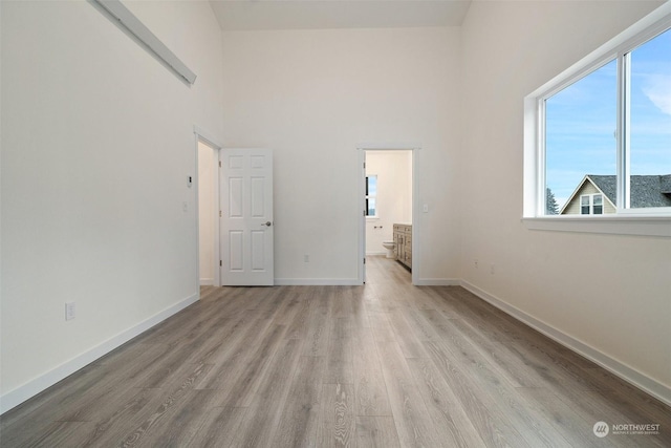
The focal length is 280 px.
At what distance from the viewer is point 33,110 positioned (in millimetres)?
1545

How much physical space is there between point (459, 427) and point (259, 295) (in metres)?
2.84

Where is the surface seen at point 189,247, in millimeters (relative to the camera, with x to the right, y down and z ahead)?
(-1669, 263, 3221)

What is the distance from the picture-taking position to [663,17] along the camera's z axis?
1.61 meters

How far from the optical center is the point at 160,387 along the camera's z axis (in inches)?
63.0

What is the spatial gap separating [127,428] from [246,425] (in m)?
0.54

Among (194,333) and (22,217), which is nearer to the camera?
(22,217)

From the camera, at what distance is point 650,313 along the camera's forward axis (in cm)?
157

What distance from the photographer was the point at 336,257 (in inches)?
167

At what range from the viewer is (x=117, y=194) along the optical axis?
2166 mm

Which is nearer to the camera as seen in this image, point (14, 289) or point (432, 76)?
point (14, 289)

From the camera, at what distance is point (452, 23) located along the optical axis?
407cm

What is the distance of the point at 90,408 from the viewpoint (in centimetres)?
143

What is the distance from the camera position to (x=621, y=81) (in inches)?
73.6

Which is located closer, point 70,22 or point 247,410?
point 247,410

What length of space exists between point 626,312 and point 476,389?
1057 millimetres

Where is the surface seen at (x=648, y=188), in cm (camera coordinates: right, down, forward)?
(192, -22, 173)

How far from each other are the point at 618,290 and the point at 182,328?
3.23m

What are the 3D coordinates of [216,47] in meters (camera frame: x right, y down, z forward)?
(-1.68, -2.48, 3.98)

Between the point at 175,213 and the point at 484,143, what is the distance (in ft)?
12.0

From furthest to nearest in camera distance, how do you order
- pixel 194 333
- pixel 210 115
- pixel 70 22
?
pixel 210 115
pixel 194 333
pixel 70 22

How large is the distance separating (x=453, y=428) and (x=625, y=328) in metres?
1.32

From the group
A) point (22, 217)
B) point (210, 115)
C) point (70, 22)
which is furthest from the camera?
point (210, 115)
